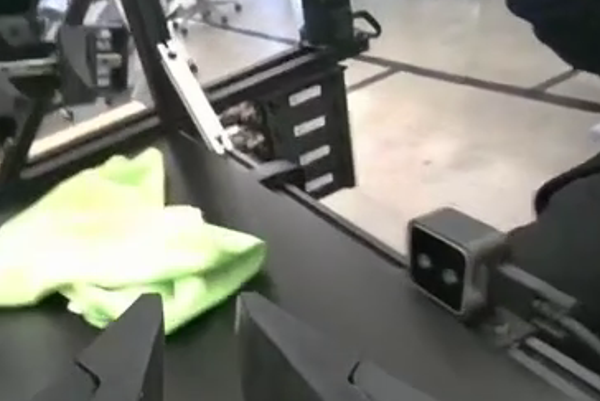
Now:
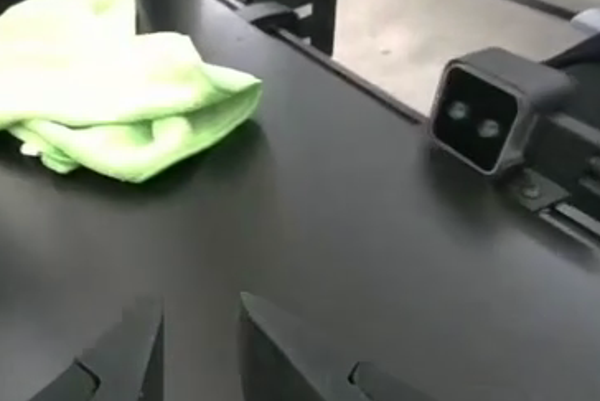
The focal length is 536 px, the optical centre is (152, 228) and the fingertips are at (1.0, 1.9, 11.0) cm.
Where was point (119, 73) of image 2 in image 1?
[146, 239]
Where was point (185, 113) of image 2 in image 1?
[199, 273]
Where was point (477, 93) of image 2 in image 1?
[434, 247]
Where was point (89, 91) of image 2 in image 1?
[124, 255]
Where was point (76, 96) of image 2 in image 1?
[113, 259]
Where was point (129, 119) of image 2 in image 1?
[154, 280]
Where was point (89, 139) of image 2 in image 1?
[122, 298]
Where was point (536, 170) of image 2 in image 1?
[506, 308]
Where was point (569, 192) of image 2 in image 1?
[528, 329]
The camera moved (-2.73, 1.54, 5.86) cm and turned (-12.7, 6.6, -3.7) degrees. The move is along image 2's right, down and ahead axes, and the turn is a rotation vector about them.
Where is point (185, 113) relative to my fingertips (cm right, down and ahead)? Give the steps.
In image 1: (199, 273)
Lens distortion: small
With the camera's turn undone = (199, 273) rotated by (12.7, -6.6, 3.7) degrees = (138, 155)
Parallax in x = 138 - 185 = -47 px
Pixels from centre = 138 - 152 = -14 px
Depth = (focal length × move right - pixels from centre × move ahead) / parallax = (536 × (-2.73) - (-14) × 5.86) / (-47) = (-1463.28 - (-82.04)) / (-47) = -1381.24 / (-47) = 29.4 cm
Right of the camera = (x - centre x) × depth / focal length = (185 - 152) × 29.4 / 536 = 1.8 cm
Down from the camera = (y - centre y) × depth / focal length = (113 - 228) × 29.4 / 536 = -6.3 cm
From the fingertips = (right, down, depth) - fingertips = (1.8, -6.3, 29.4) - (1.0, 1.9, 11.0) = (0.8, -8.2, 18.4) cm
Between the fingers? no
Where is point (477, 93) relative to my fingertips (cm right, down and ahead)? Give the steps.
In image 1: (434, 247)
Lens distortion: small
With the camera's turn undone = (434, 247) rotated by (12.7, -6.6, 3.7) degrees = (364, 145)
Parallax in x = 364 - 477 = -113 px
Pixels from centre = 364 - 152 = 212 px
Depth = (focal length × move right - pixels from centre × move ahead) / parallax = (536 × (-2.73) - 212 × 5.86) / (-113) = (-1463.28 - 1242.32) / (-113) = -2705.6 / (-113) = 23.9 cm
Right of the camera ≈ 14.7 cm
Down from the camera ≈ -6.1 cm
From the fingertips = (right, down, depth) - fingertips = (14.7, -6.1, 23.9) - (1.0, 1.9, 11.0) = (13.7, -8.0, 12.9) cm
Between the fingers? no
